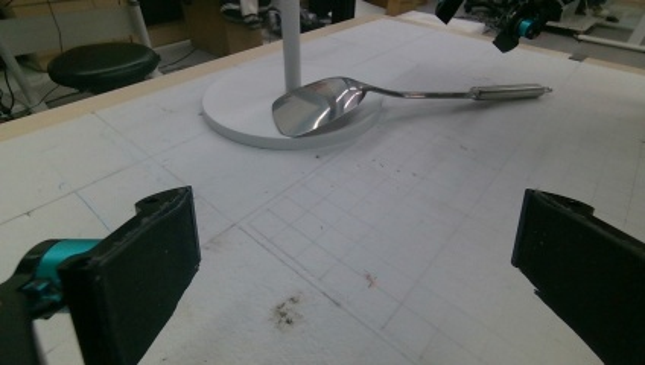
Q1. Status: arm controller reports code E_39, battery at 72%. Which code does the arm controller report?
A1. E_39

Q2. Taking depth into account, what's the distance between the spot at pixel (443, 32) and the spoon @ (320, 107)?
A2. 45.2cm

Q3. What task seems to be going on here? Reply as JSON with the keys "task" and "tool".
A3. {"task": "picking up or placing a utensil on a stand", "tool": "robot gripper"}

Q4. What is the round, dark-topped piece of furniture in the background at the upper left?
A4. A stool

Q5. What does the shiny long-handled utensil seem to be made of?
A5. It seems to be made of metal, probably stainless steel.

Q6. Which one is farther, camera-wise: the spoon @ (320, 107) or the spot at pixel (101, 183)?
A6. The spoon @ (320, 107)

